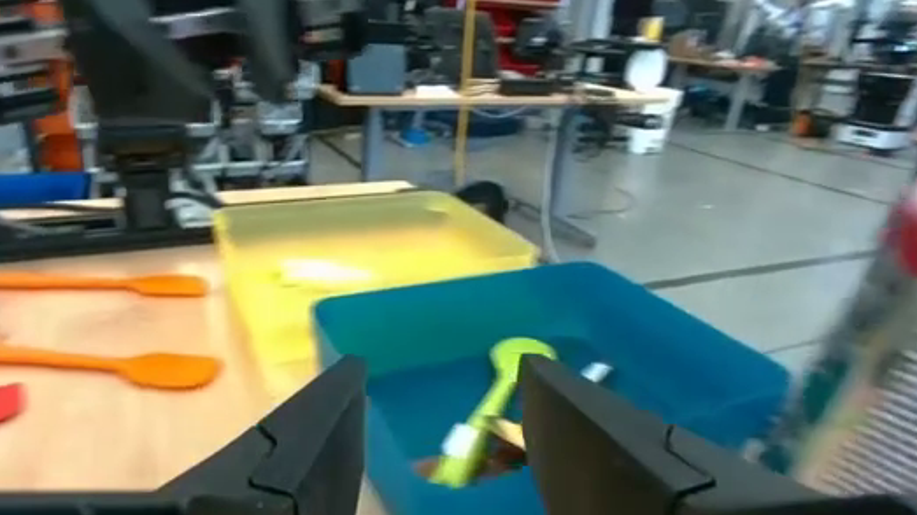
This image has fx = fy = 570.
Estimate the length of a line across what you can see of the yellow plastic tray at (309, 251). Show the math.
True span ≈ 26.9 cm
Edge pixels: (228, 287), (534, 262)
Apparent span = √((534 - 228)² + (287 - 262)²) = 307 px
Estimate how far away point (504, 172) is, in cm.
379.1
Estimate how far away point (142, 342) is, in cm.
44.8
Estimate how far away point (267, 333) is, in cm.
42.7
